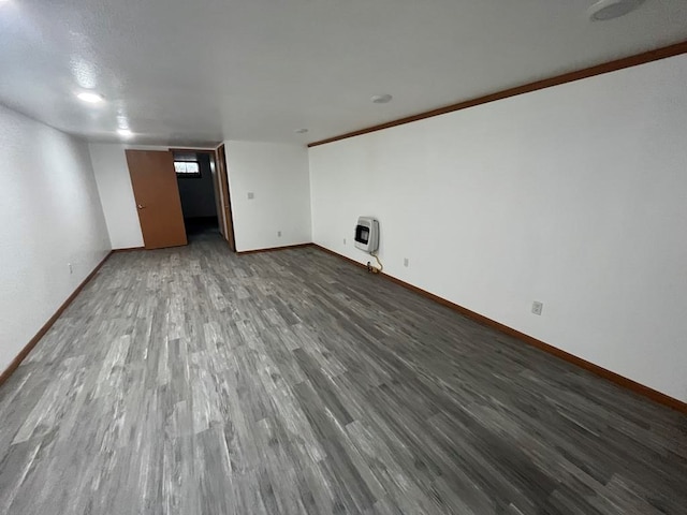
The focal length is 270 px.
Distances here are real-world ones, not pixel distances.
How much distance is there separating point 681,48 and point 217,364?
372 centimetres

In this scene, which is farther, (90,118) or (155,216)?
(155,216)

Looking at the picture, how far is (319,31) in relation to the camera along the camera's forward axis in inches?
56.0

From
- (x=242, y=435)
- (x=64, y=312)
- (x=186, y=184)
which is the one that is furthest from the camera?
(x=186, y=184)

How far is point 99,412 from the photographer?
1.80m

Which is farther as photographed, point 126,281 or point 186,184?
point 186,184

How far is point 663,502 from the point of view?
1280mm

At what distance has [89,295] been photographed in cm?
367

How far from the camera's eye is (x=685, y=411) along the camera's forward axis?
1.76 m

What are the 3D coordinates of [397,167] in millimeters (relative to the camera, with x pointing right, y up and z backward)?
(735, 1215, -3713)

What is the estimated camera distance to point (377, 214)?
423cm

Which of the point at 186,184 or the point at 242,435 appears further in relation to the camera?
the point at 186,184

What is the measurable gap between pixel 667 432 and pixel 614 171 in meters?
1.68

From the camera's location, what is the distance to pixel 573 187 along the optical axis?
212 cm

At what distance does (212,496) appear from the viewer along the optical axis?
1.31m

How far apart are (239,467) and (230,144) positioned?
16.8 feet

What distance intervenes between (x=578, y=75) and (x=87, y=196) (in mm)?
6785

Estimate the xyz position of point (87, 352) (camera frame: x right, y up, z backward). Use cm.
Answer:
(-229, -85, -245)

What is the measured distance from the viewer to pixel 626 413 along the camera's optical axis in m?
1.77

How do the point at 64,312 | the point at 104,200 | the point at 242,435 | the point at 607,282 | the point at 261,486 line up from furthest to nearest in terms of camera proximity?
the point at 104,200 > the point at 64,312 > the point at 607,282 > the point at 242,435 > the point at 261,486

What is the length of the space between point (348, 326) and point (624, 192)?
2.41 meters

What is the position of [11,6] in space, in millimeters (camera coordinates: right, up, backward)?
(-1401, 1057, -1155)

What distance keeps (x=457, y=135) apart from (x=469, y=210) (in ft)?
2.65
